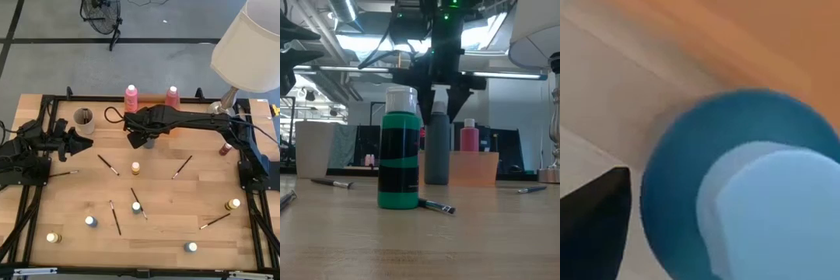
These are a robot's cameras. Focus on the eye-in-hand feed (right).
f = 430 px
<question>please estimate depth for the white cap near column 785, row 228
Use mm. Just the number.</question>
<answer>78</answer>
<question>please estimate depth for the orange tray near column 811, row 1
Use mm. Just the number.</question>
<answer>231</answer>
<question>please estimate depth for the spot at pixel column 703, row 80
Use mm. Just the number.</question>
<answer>228</answer>
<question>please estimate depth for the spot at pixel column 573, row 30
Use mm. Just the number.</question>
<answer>218</answer>
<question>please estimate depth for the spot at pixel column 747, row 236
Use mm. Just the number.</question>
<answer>79</answer>
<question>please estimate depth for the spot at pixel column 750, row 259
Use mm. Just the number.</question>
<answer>79</answer>
